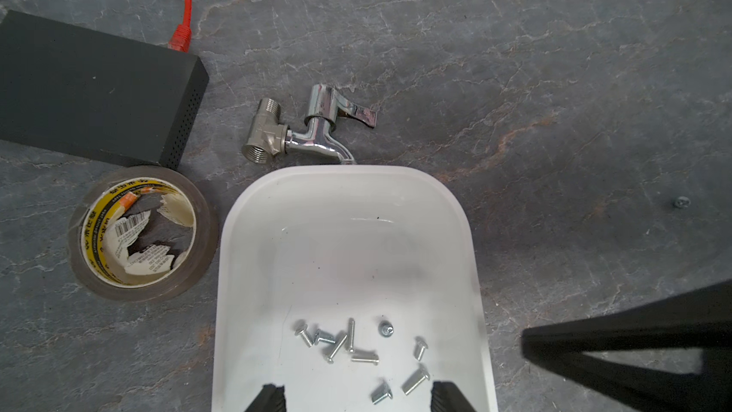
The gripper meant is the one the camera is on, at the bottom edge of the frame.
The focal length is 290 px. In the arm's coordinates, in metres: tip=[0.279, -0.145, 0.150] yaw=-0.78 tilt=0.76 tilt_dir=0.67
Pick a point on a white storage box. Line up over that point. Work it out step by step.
White storage box: pixel (340, 256)
Going straight down, the gripper lands at: (334, 359)
Offset right in the picture ≈ 0.004 m
Offset up in the picture ≈ 0.077 m
Picture right, in the arm's axes = (cos(yaw), sin(yaw)) = (cos(-0.78), sin(-0.78)) = (0.711, -0.703)
Picture up, in the arm's axes = (-sin(yaw), cos(yaw)) = (0.703, 0.711)
Move = offset right * picture right + offset up * picture up = 0.004 * (0.711, -0.703) + 0.077 * (0.703, 0.711) = (0.057, 0.052) m
Target = tip + move = (0.279, -0.145) + (0.057, 0.052) = (0.336, -0.093) m
Length of the move = sqrt(0.057^2 + 0.052^2) = 0.077 m
Lined up before the move (within 0.02 m)? 0.077 >= 0.02, so no
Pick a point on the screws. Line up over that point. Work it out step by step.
Screws: pixel (351, 346)
Going straight down, the gripper lands at: (334, 359)
Offset right in the picture ≈ 0.013 m
Offset up in the picture ≈ 0.009 m
Picture right, in the arm's axes = (cos(yaw), sin(yaw)) = (cos(-0.78), sin(-0.78)) = (0.711, -0.703)
Picture up, in the arm's axes = (-sin(yaw), cos(yaw)) = (0.703, 0.711)
Move = offset right * picture right + offset up * picture up = 0.013 * (0.711, -0.703) + 0.009 * (0.703, 0.711) = (0.016, -0.003) m
Target = tip + move = (0.279, -0.145) + (0.016, -0.003) = (0.295, -0.148) m
Length of the move = sqrt(0.016^2 + (-0.003)^2) = 0.016 m
Lined up before the move (within 0.02 m)? 0.016 < 0.02, so yes
